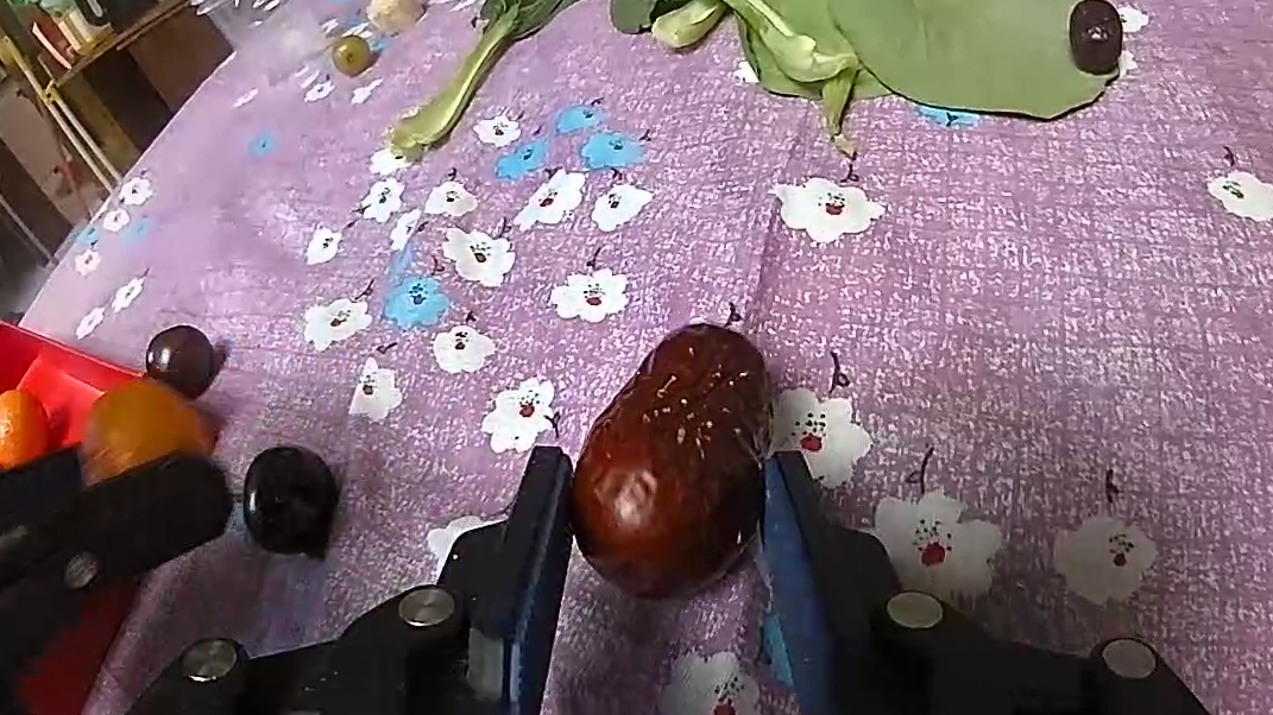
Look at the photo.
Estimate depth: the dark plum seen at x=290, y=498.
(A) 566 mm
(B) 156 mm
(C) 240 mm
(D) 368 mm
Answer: (B) 156 mm
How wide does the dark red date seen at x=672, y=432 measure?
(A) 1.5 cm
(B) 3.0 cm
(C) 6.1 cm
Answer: (B) 3.0 cm
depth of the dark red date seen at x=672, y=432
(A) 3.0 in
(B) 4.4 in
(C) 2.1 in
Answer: (B) 4.4 in
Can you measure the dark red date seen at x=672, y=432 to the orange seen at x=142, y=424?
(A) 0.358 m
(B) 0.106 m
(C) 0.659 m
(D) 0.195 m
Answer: (B) 0.106 m
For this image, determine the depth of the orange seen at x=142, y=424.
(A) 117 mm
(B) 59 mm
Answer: (A) 117 mm
